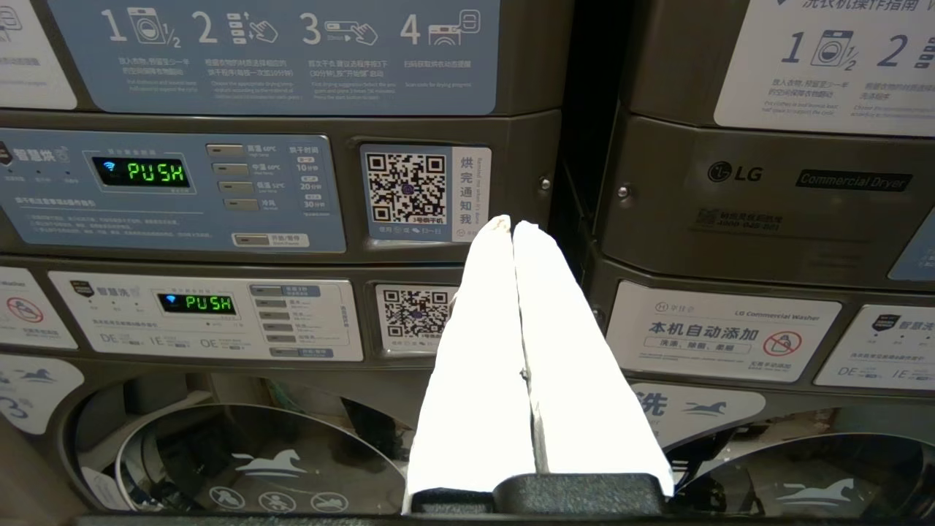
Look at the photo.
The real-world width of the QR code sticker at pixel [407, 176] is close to sixty-two millimetres.
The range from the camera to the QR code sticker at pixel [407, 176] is three hundred seventy-seven millimetres.
